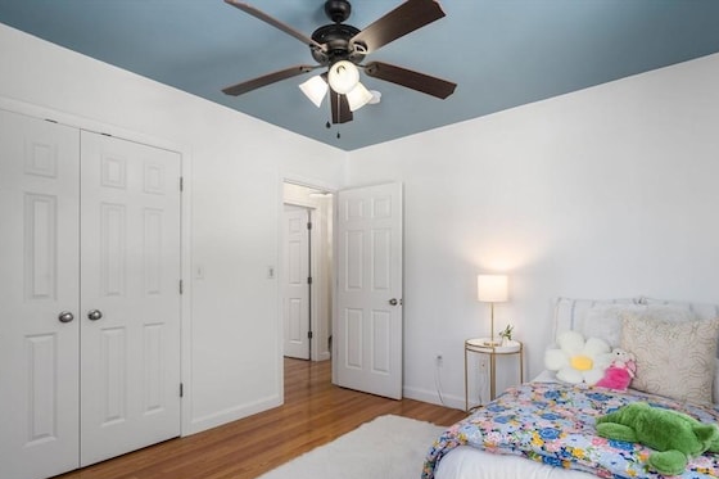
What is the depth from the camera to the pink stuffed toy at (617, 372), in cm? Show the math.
Edges: (628, 352), (609, 389)
Physical size across the line of sight ≈ 22.9 cm
Apparent size = √((628 - 609)² + (389 - 352)²) = 42 px
Focal length ≈ 400 px
Depth = focal length · physical size / apparent size = 400 · 22.9 / 42 = 218.1 cm
